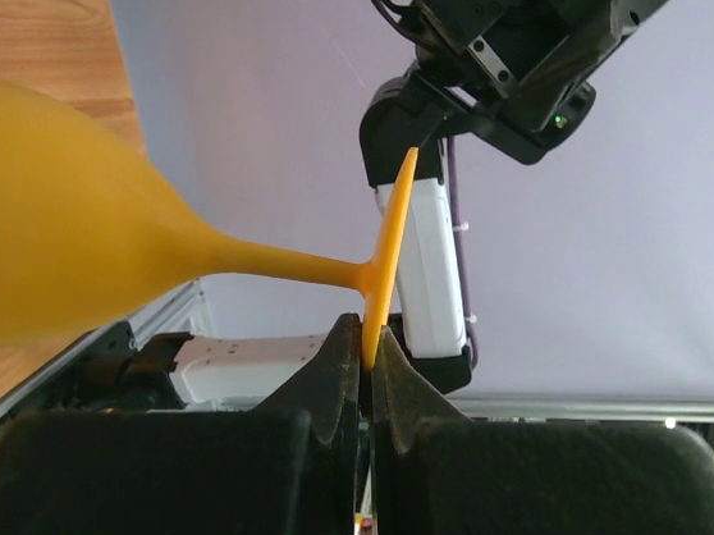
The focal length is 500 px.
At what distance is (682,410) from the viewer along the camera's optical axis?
0.801 meters

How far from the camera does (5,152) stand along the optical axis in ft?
0.392

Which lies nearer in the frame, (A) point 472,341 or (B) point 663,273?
(A) point 472,341

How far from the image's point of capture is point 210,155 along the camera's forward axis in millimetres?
796

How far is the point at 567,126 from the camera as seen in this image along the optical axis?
1.111 feet

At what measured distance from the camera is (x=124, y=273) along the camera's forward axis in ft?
0.424

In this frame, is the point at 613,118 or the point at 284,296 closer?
the point at 613,118

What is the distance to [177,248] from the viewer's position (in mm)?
135

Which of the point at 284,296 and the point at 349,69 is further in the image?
the point at 284,296

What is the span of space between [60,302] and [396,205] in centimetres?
9.0

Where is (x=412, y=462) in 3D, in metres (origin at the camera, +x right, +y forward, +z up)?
(0.004, 0.039, -0.015)

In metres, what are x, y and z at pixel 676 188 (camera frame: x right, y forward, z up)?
(0.452, 0.691, 0.112)

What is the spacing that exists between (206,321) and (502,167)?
0.583m

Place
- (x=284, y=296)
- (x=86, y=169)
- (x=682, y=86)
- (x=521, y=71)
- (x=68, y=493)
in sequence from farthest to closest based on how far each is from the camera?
(x=284, y=296)
(x=682, y=86)
(x=521, y=71)
(x=86, y=169)
(x=68, y=493)

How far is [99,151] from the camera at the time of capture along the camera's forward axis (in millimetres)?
135

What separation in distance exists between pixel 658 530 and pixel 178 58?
0.833 metres

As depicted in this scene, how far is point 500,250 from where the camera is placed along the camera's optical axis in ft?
2.530

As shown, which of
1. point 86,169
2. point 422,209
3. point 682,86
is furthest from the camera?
point 682,86

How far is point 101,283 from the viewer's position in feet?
0.417

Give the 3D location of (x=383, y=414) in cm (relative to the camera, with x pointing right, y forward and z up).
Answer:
(0.4, 8.0, -2.3)

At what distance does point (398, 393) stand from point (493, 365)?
808 millimetres

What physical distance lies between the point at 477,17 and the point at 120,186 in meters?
0.200

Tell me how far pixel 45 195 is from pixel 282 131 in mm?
671
